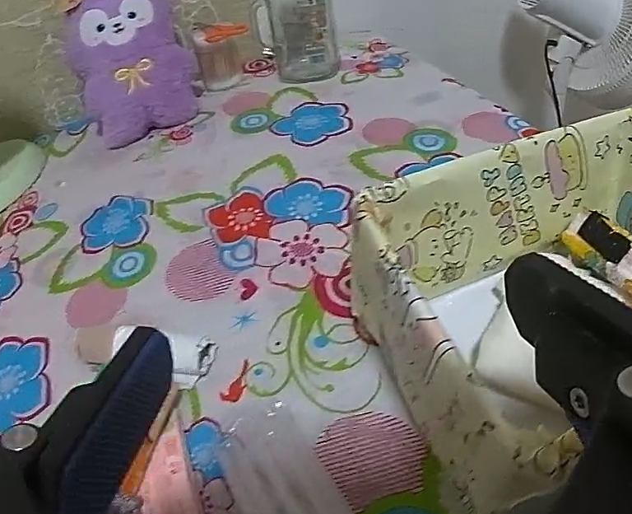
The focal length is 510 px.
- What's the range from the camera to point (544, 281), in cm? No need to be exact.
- Roughly 9 cm from the viewpoint.
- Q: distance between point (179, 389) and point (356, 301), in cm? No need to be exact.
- I get 12 cm.
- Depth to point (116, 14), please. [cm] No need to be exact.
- Approximately 50 cm.
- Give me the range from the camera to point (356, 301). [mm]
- Point (356, 301) sits about 286 mm away.
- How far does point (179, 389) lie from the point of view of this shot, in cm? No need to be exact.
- It's about 29 cm away.
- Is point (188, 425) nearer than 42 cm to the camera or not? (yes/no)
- yes
